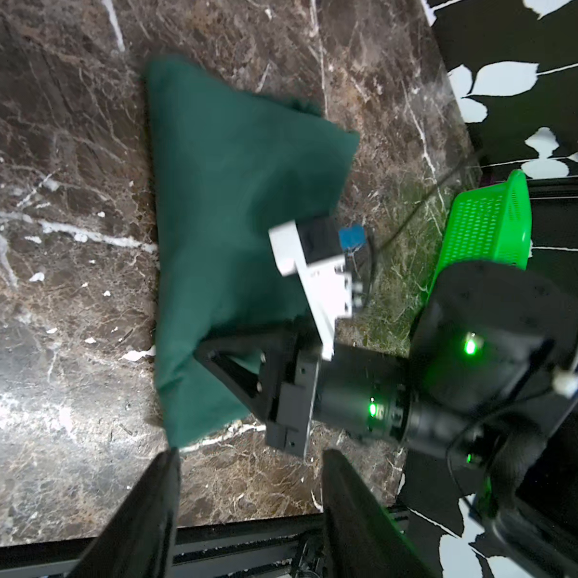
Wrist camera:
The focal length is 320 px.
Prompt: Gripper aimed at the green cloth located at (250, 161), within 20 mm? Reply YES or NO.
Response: NO

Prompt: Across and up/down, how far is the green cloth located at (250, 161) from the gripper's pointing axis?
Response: 5 mm to the right / 48 mm up

